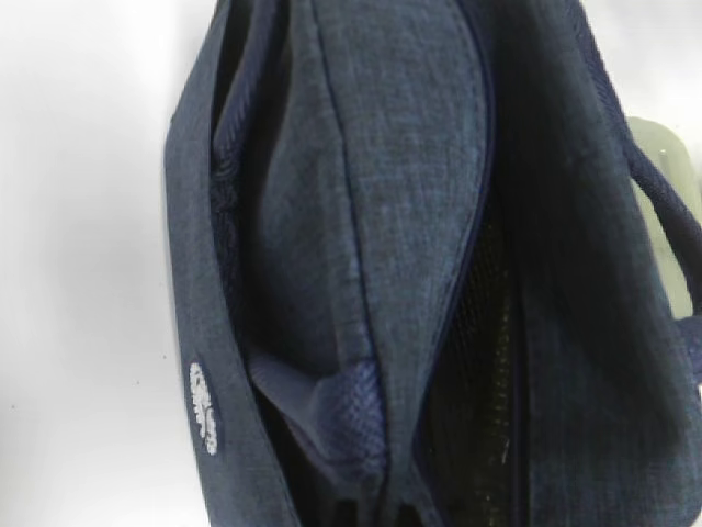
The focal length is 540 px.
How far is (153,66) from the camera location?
1.075ft

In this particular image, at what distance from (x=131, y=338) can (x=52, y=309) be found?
0.151ft

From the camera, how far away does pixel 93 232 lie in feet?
1.025

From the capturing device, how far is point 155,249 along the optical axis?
0.316 meters

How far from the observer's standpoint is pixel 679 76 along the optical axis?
1.277ft

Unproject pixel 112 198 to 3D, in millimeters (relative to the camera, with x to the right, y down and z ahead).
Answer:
(-141, -30, 316)

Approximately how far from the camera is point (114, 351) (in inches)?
12.10

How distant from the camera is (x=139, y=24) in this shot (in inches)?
12.97

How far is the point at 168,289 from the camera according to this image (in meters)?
0.315

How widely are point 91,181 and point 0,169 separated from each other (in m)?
0.050

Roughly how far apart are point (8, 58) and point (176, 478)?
10.26 inches

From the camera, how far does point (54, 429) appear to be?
11.77 inches

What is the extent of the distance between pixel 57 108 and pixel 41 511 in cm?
22.5

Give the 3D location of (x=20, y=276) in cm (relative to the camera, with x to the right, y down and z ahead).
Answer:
(-18.7, 1.5, 30.5)

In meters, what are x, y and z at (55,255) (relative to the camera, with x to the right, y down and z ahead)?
(-0.170, 0.003, 0.308)

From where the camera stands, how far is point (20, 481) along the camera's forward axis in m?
0.293

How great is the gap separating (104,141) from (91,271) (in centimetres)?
7.7

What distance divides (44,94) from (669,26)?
42.3 centimetres
